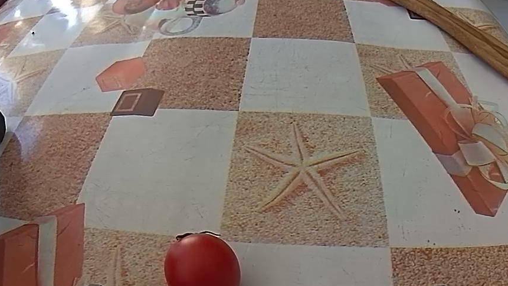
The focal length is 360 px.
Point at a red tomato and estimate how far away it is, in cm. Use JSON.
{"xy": [200, 266], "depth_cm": 10.1}
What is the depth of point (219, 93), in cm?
17.4
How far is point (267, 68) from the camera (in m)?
0.185
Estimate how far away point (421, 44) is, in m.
0.202
